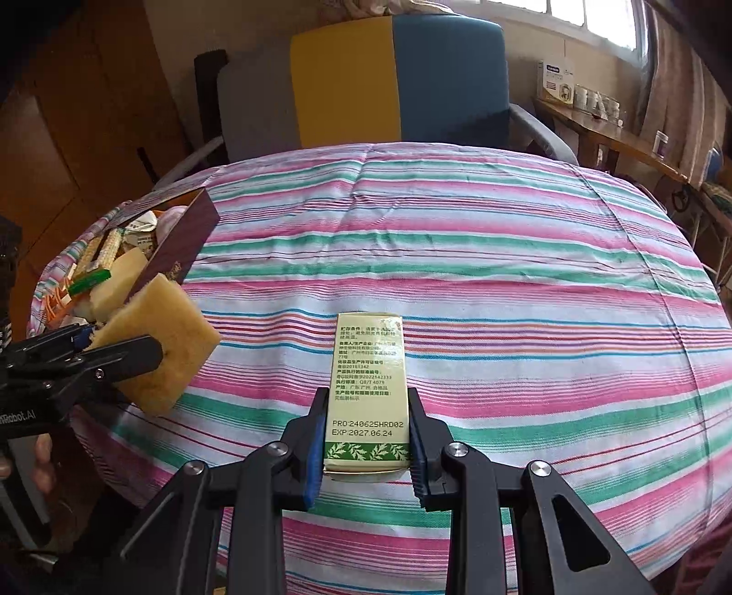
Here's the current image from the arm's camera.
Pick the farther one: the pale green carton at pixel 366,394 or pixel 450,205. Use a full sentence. Between the pale green carton at pixel 366,394 and pixel 450,205, the object deeper in the scene is pixel 450,205.
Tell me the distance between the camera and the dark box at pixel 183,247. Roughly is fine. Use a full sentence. The z-distance from the camera to the dark box at pixel 183,247 is 25 cm.
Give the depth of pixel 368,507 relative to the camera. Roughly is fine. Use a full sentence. Relative to the camera, pixel 368,507 sits at a depth of 12 cm.
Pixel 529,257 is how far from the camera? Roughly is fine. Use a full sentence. In this image, the depth of pixel 529,257 is roughly 22 cm.
